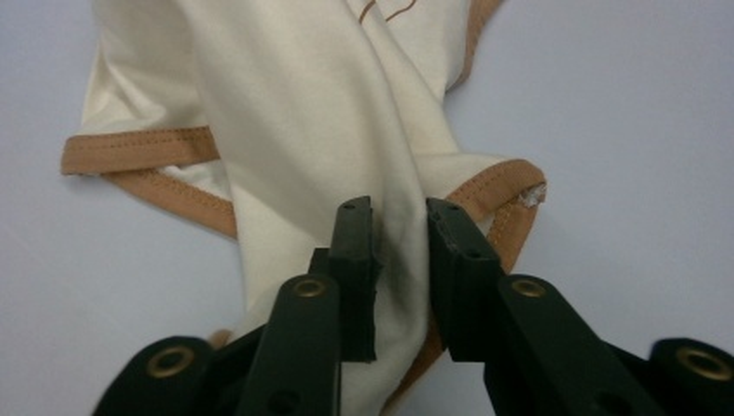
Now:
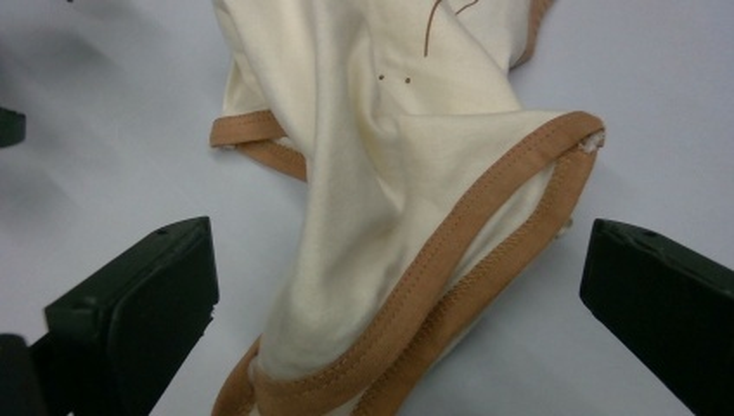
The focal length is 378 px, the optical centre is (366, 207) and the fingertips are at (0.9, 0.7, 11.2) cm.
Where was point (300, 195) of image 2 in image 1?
[199, 244]
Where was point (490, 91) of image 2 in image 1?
[425, 127]
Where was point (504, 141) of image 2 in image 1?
[440, 187]
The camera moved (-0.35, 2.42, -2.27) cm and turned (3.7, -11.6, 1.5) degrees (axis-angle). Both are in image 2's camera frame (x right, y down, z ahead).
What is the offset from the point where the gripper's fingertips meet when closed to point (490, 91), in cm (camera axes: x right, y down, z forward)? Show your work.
In image 1: (425, 127)
Lens distortion: small
With the camera's turn undone = (425, 127) rotated by (-3.7, 11.6, -1.5) degrees = (504, 146)
Disparity in y = 146 - 91 = 55 px
Pixels from centre = 146 - 207 = -61 px
Depth = (focal length * move down - pixels from centre * move ahead) / disparity = (378 * 2.42 - (-61) * (-2.27)) / 55 = (914.76 - 138.47) / 55 = 776.29 / 55 = 14.1 cm
Right of the camera = (x - centre x) * depth / focal length = (490 - 366) * 14.1 / 378 = 4.6 cm
Down from the camera = (y - centre y) * depth / focal length = (91 - 207) * 14.1 / 378 = -4.3 cm
From the fingertips = (right, down, depth) - fingertips = (4.6, -4.3, 14.1) - (0.9, 0.7, 11.2) = (3.7, -5.0, 2.9) cm
Between the fingers? no
